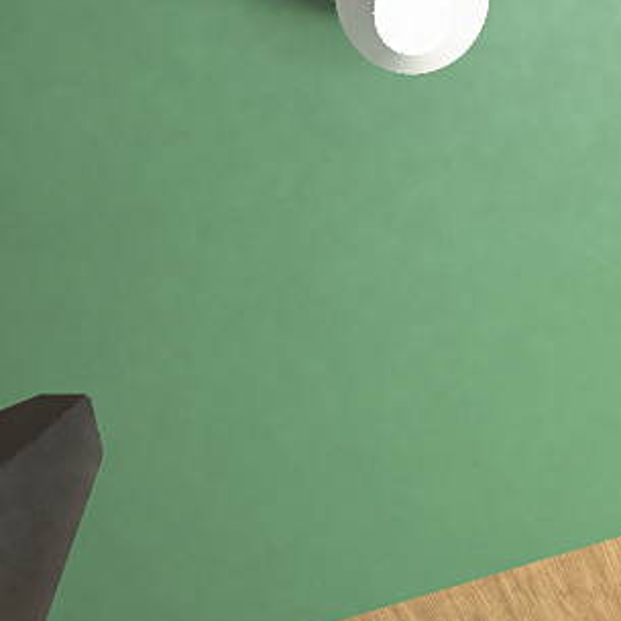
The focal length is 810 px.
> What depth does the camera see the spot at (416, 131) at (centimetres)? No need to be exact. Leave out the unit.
54
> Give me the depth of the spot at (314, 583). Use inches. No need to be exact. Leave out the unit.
29
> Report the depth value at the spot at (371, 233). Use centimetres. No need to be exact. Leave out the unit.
58
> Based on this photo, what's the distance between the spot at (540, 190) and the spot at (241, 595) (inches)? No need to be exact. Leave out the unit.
18
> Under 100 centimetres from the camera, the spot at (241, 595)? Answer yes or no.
Yes
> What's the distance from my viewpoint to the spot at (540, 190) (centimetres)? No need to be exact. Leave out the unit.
55
